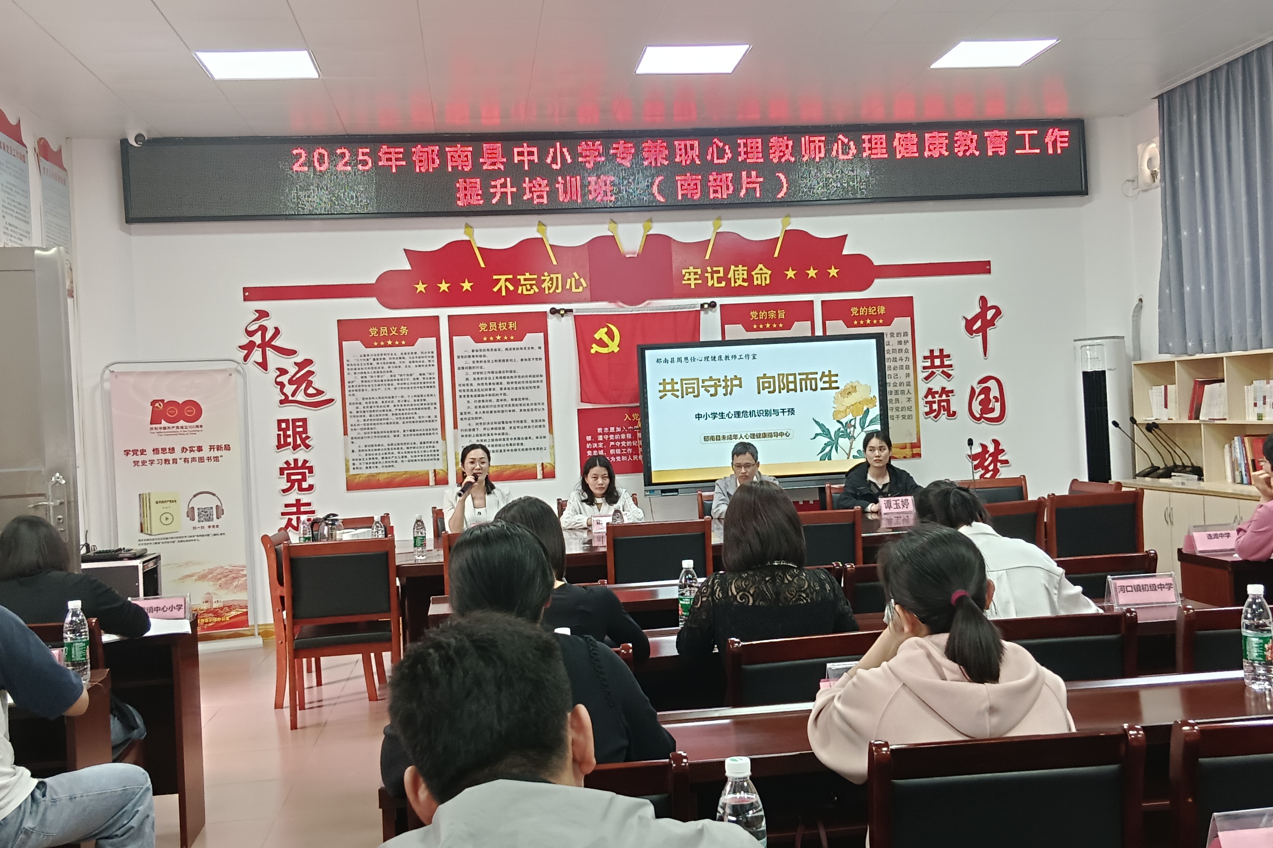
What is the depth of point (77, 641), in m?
3.772
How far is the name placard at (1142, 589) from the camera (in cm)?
416.5
